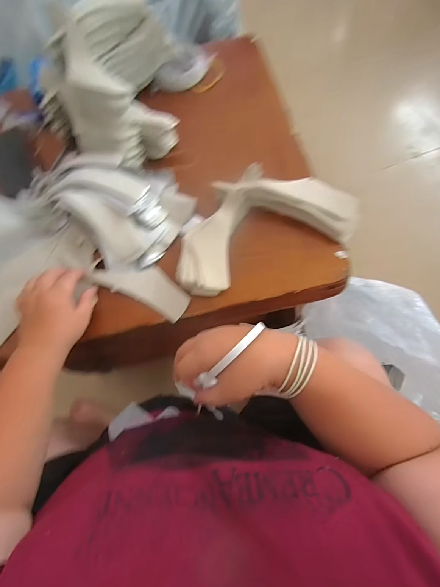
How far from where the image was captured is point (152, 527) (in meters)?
0.185

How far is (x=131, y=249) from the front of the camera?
1.404 ft

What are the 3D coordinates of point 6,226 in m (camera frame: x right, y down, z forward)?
(-0.396, -0.124, 0.500)

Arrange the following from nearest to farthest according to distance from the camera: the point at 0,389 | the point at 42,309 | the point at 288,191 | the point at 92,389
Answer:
1. the point at 0,389
2. the point at 42,309
3. the point at 288,191
4. the point at 92,389

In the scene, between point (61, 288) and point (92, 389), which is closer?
point (61, 288)

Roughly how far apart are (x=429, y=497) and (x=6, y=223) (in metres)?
0.697

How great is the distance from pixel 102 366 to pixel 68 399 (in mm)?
147

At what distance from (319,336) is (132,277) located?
42.9cm

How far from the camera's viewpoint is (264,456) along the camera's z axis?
244 mm

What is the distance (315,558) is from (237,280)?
1.045ft

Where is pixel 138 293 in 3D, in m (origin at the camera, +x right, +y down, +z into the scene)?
(-0.127, 0.000, 0.424)

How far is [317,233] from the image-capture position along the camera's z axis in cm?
44.8

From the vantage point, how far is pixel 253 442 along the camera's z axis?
0.274 metres

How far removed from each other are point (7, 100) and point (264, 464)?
0.868 m

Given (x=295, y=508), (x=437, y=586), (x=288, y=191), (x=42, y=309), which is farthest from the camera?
(x=288, y=191)

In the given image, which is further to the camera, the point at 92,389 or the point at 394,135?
the point at 394,135

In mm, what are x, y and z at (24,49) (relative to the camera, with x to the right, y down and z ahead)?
(-548, -687, 759)

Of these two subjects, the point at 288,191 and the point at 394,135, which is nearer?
the point at 288,191

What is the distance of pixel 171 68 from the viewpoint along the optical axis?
1.800ft

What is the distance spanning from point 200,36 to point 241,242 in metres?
0.970

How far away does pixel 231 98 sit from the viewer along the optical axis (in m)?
0.541

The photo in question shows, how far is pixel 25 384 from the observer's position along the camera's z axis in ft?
1.048

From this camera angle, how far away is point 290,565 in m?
0.166
